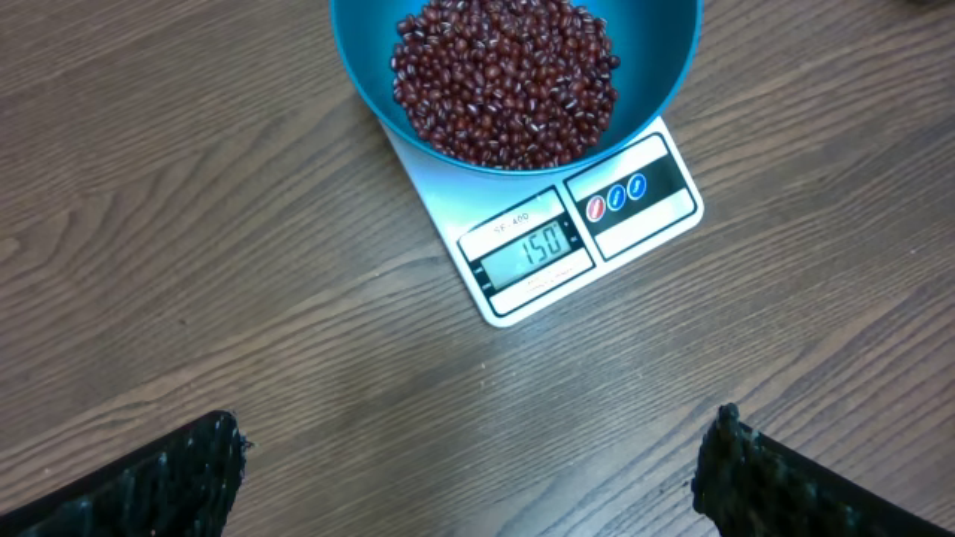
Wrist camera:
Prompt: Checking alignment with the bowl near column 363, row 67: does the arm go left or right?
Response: Pretty sure it's left.

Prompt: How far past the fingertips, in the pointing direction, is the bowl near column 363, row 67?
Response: 181 mm from the fingertips.

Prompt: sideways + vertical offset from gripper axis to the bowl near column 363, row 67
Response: It's 55 mm left and 57 mm up in the gripper's frame.

